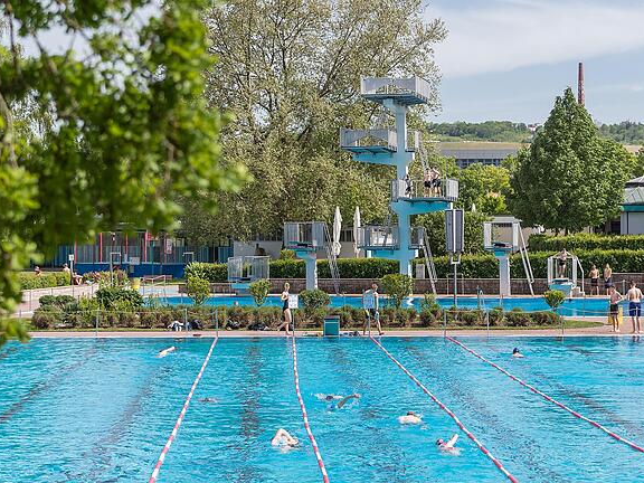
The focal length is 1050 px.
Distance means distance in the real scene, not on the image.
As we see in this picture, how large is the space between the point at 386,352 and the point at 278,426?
34.4 ft

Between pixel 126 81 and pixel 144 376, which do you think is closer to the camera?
pixel 126 81

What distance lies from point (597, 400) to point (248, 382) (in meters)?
7.81

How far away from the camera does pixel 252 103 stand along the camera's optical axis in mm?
59520

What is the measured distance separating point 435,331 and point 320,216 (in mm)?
24762

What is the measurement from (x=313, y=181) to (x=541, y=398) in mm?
36297

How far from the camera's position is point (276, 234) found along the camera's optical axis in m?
64.5

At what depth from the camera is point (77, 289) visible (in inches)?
2243

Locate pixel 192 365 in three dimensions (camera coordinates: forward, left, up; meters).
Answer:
(27.34, 3.36, -3.22)

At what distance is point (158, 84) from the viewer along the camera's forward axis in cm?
720

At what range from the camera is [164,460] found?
1684 centimetres

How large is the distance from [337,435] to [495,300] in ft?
98.4

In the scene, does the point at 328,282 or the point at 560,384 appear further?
the point at 328,282

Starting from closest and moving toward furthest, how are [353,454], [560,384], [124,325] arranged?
[353,454] → [560,384] → [124,325]

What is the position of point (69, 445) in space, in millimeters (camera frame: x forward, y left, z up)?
(17799, 4284, -3468)

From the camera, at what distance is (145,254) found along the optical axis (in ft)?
239

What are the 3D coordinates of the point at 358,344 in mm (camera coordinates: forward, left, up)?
(31063, -1070, -3049)

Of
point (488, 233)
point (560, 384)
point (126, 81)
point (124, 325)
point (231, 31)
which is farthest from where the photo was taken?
point (231, 31)

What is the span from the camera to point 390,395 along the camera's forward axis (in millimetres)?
22836

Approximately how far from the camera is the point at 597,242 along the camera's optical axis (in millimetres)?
57850

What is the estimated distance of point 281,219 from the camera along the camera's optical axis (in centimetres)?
6031

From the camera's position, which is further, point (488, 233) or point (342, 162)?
point (342, 162)

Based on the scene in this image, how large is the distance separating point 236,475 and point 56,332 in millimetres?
18730
